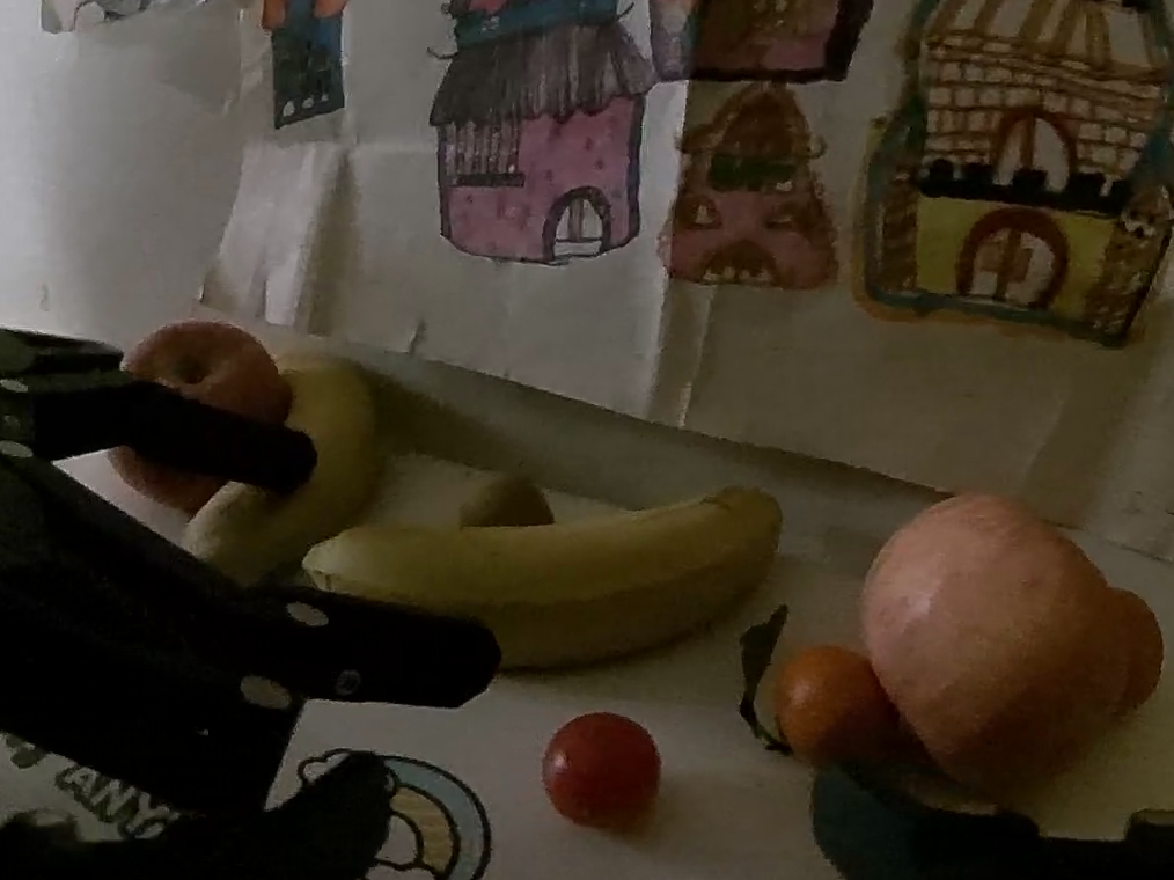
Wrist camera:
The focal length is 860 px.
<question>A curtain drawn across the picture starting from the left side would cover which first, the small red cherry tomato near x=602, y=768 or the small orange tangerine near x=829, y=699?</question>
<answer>The small red cherry tomato</answer>
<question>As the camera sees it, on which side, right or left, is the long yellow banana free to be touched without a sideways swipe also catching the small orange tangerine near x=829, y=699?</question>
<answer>Left</answer>
